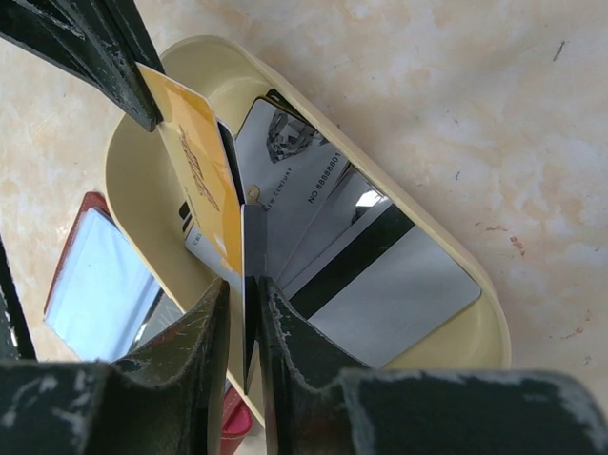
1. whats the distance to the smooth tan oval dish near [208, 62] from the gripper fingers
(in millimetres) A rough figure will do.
107 millimeters
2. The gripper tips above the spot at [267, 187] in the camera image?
No
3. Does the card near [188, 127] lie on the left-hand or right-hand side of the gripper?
Left
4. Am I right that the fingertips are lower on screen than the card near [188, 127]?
Yes
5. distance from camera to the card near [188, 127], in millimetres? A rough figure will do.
130 millimeters
